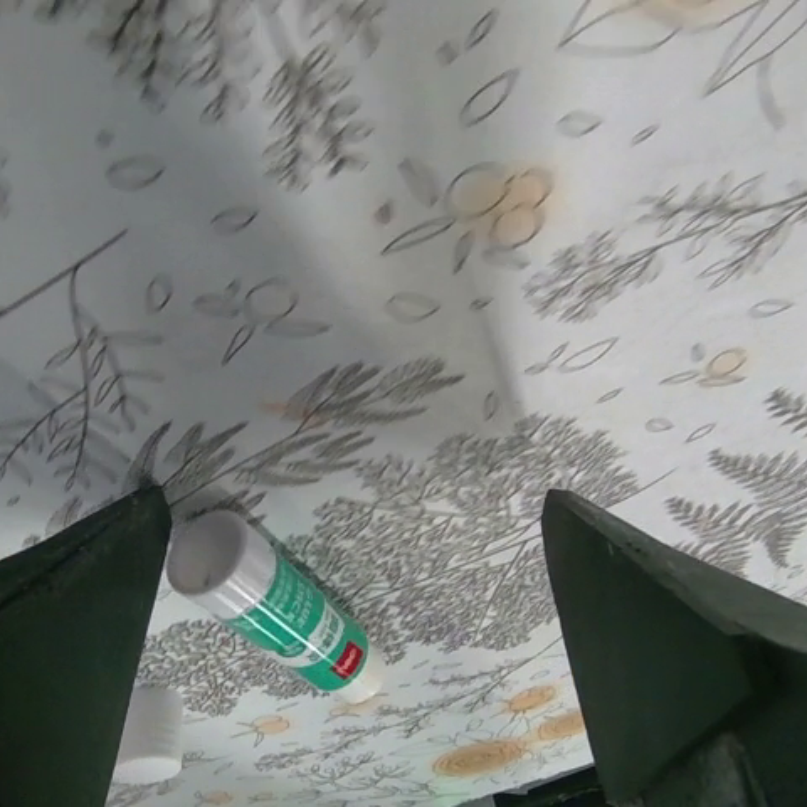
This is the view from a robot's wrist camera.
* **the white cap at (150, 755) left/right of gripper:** left
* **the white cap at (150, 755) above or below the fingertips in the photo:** below
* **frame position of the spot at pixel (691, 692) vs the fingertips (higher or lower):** lower
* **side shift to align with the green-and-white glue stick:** left by 24 mm
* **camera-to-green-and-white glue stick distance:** 145 mm
